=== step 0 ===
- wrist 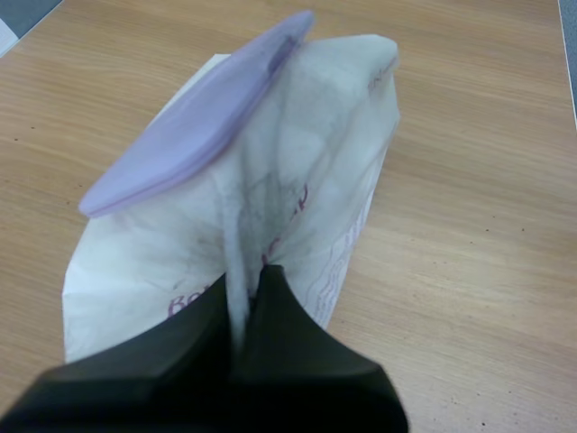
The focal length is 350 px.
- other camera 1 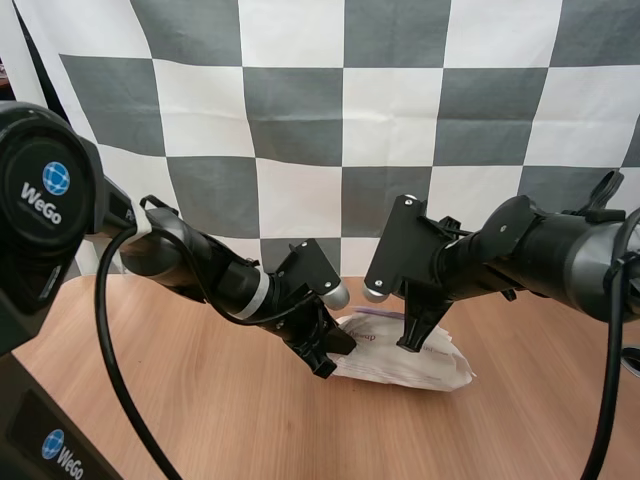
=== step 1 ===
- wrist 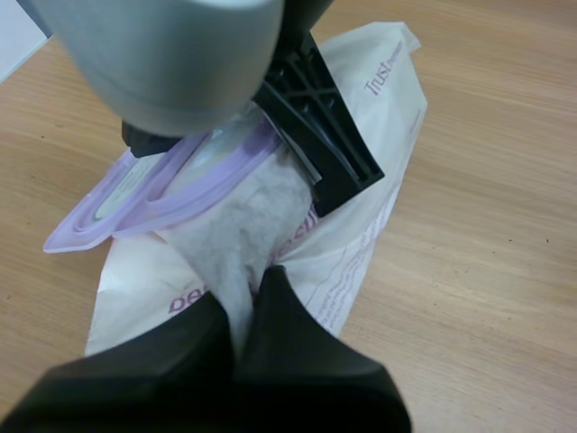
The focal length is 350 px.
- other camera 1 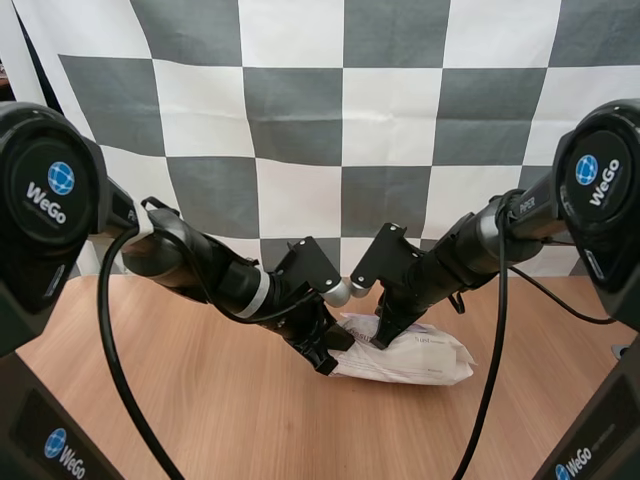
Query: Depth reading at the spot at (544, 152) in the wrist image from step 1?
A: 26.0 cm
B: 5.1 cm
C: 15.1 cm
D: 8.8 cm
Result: A
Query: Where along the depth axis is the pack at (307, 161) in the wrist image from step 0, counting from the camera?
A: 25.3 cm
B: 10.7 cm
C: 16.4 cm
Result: C
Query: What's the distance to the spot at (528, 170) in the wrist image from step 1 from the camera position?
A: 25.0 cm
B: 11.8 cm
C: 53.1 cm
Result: A
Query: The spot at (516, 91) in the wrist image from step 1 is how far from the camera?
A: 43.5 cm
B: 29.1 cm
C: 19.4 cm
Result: B
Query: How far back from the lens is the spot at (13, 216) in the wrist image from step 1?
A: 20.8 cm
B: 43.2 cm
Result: A
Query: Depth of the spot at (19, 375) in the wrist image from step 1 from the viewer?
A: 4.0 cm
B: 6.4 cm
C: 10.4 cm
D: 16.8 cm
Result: D
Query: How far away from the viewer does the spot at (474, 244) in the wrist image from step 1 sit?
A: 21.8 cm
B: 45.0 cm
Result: A
